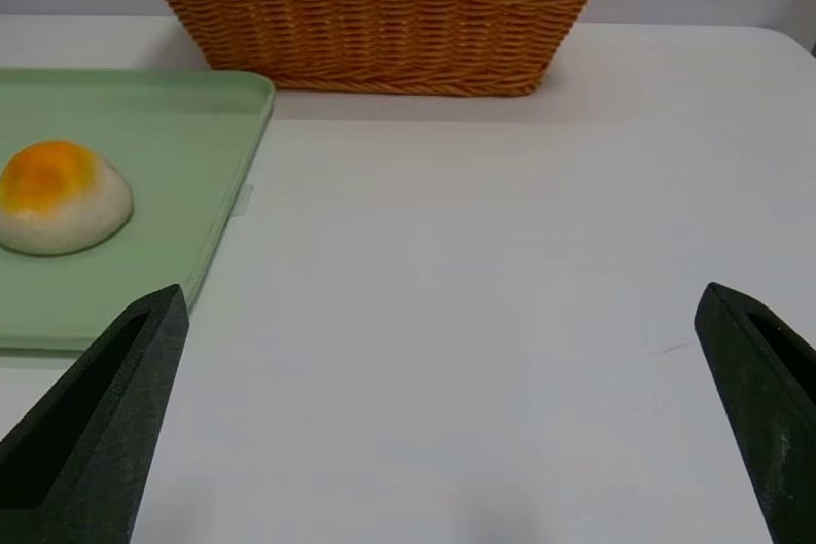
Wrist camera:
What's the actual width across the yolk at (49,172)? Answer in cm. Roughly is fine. Maybe 4 cm.
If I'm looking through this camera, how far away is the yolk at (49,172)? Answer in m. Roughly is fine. The depth is 0.30 m.
